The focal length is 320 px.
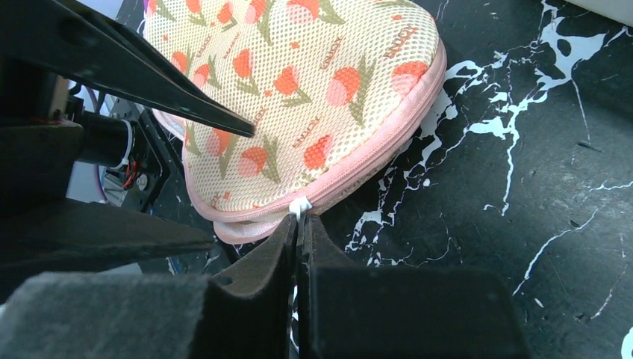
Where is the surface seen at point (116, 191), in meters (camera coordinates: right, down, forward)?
(-0.272, 0.011, 0.437)

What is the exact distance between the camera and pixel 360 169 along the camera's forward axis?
147 millimetres

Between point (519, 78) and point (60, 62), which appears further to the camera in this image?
point (519, 78)

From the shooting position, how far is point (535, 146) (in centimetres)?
16.0

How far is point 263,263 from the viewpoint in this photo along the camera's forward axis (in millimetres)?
85

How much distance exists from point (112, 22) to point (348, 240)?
0.173 m

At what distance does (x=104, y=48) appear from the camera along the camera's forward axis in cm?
10.5

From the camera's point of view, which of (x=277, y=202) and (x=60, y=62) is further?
(x=277, y=202)

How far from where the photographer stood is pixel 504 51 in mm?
175

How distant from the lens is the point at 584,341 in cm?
13.9

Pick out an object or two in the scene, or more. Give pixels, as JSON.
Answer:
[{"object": "flat peach-pink mesh laundry bag", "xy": [298, 67]}]

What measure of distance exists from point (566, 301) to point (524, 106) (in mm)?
95

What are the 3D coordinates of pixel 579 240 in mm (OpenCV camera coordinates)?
(119, 26, 145)

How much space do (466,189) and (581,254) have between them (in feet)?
0.187

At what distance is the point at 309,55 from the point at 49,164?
0.473ft

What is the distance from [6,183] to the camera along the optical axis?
126 millimetres

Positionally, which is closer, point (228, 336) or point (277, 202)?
point (228, 336)

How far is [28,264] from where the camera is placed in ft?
0.369
